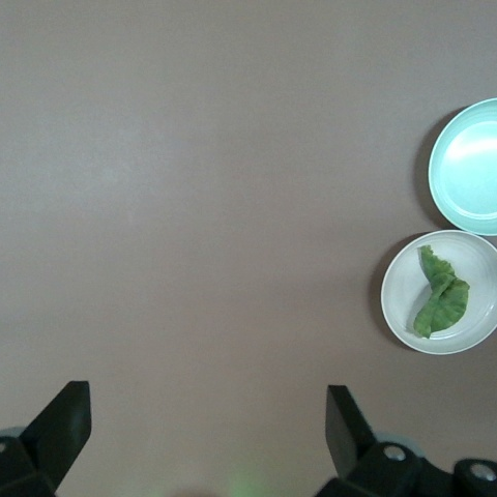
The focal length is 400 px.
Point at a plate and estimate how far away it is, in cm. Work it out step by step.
Position in the image: (477, 263)
Edges: (446, 230), (446, 353)
Size in the image = 353 − 230 = 123 px
Physical size ≈ 19.7 cm
Distance = focal length × physical size / size in the image = 400 × 19.7 / 123 = 64.1 cm
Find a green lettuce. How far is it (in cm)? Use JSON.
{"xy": [443, 310], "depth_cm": 62.8}
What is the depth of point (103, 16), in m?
0.584
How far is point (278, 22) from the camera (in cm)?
57.9
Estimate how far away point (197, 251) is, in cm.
63.6
